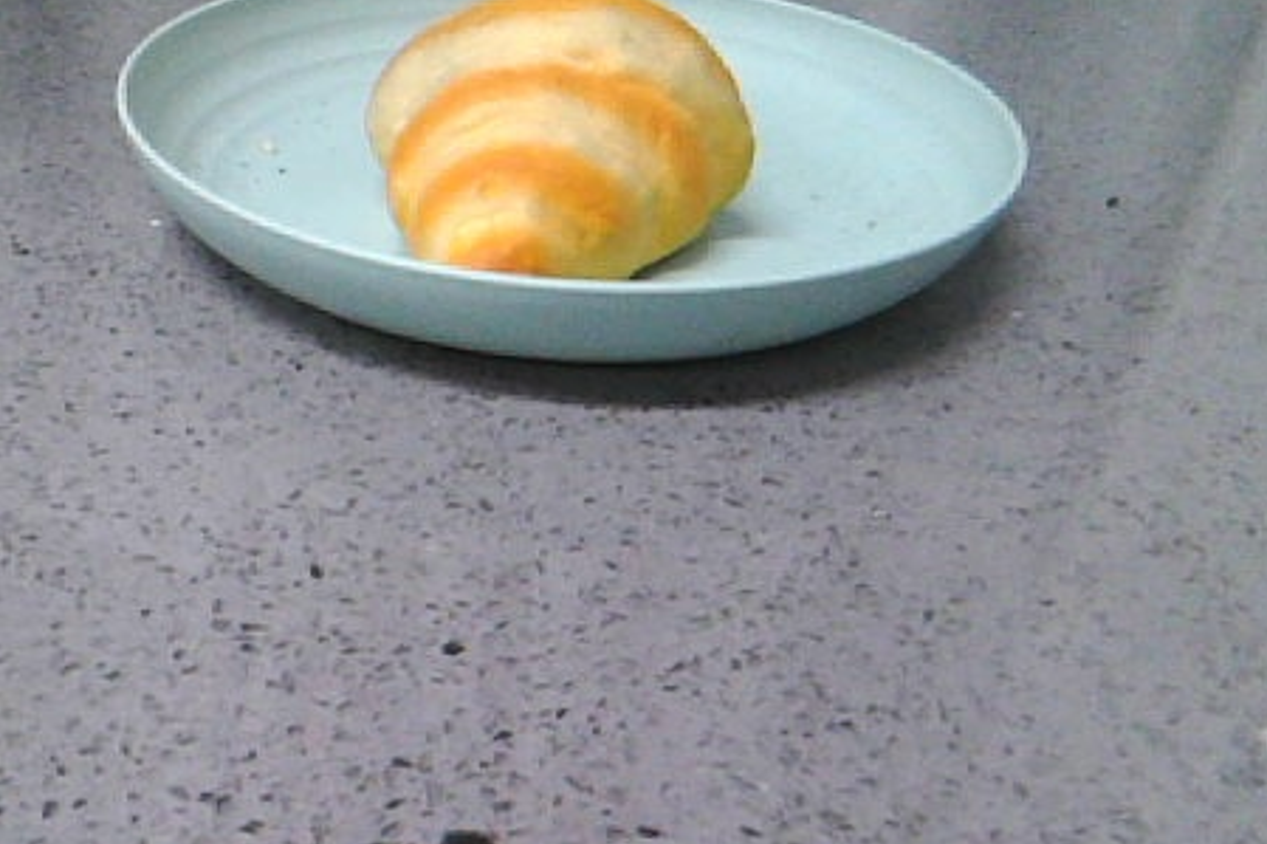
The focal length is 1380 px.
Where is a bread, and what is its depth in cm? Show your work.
Location: (560, 131)
Edges: (391, 191), (731, 78)
Size in pixels = √((731 − 391)² + (191 − 78)²) = 358 px
Actual size ≈ 7.6 cm
Distance = focal length × actual size / size in pixels = 1380 × 7.6 / 358 = 29.3 cm
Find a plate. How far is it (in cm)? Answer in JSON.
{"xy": [893, 159], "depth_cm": 34.2}
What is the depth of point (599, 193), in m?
0.27
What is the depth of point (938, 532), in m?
0.23
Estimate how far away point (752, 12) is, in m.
0.38
